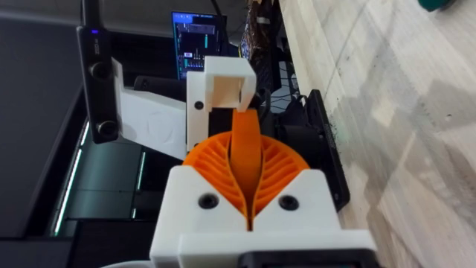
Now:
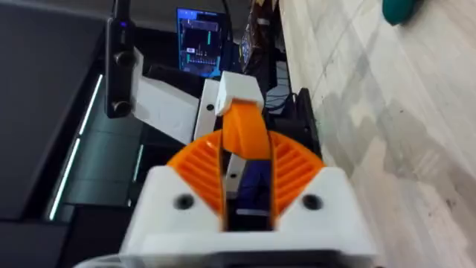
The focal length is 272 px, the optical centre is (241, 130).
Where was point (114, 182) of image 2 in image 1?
[118, 191]
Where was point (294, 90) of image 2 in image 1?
[302, 92]
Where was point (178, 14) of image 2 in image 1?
[173, 18]
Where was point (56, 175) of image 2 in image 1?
[59, 188]
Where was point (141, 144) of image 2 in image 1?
[143, 152]
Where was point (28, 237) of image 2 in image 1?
[32, 255]
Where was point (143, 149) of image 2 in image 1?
[145, 156]
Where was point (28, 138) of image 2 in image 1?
[28, 153]
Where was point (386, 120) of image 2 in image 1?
[425, 124]
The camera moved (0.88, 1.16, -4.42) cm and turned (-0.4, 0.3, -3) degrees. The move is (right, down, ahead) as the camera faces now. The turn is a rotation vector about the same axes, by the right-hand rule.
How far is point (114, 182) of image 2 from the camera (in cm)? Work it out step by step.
Same point in image 1: (118, 191)
Lens distortion: small
Without the rotation = (118, 191) rotated by (0.4, -0.3, 3) degrees = (113, 183)
Disparity in x = 113 - 114 = -1 px, too small to triangulate
Depth ≈ 372.6 cm
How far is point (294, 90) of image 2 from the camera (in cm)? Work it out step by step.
Same point in image 1: (302, 92)
Lens distortion: small
Without the rotation = (302, 92) rotated by (0.4, -0.3, 3) degrees = (303, 93)
Disparity in x = 303 - 294 = 9 px, too small to triangulate
Depth ≈ 57.0 cm
